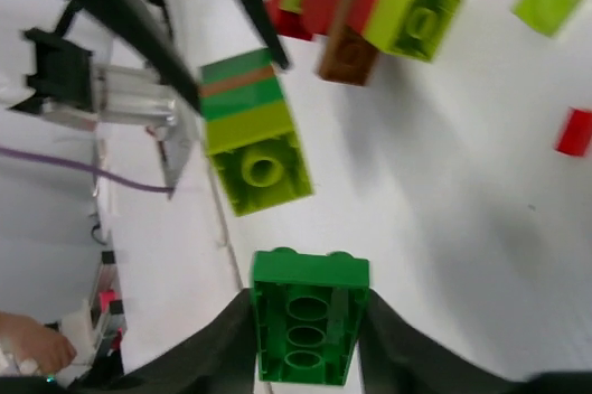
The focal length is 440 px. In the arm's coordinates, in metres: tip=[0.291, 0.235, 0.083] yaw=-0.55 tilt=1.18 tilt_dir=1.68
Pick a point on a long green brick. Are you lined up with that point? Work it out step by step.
Long green brick: at (226, 103)
Where the gripper would land if lowered vertically: (479, 275)
Offset right in the picture ≈ -0.032 m
Offset up in the picture ≈ 0.069 m
Picture right, in the arm's axes = (cos(yaw), sin(yaw)) = (cos(-0.55), sin(-0.55)) = (0.853, -0.523)
Picture up, in the arm's axes = (-sin(yaw), cos(yaw)) = (0.523, 0.853)
Move = offset right × picture right + offset up × picture up = -0.032 × (0.853, -0.523) + 0.069 × (0.523, 0.853) = (0.009, 0.076) m
New position = tip + move = (0.291, 0.235) + (0.009, 0.076) = (0.300, 0.311) m
Length of the move = √(0.009² + 0.076²) = 0.077 m
Lined up (within 0.02 m)? 0.077 ≥ 0.02, so no
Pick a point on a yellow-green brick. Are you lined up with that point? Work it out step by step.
Yellow-green brick: at (413, 11)
Where the gripper would land if lowered vertically: (479, 275)
Offset right in the picture ≈ -0.015 m
Offset up in the picture ≈ 0.118 m
Picture right, in the arm's axes = (cos(yaw), sin(yaw)) = (cos(-0.55), sin(-0.55)) = (0.853, -0.523)
Picture up, in the arm's axes = (-sin(yaw), cos(yaw)) = (0.523, 0.853)
Move = offset right × picture right + offset up × picture up = -0.015 × (0.853, -0.523) + 0.118 × (0.523, 0.853) = (0.049, 0.108) m
New position = tip + move = (0.291, 0.235) + (0.049, 0.108) = (0.340, 0.343) m
Length of the move = √(0.049² + 0.108²) = 0.119 m
Lined up (within 0.02 m)? 0.119 ≥ 0.02, so no
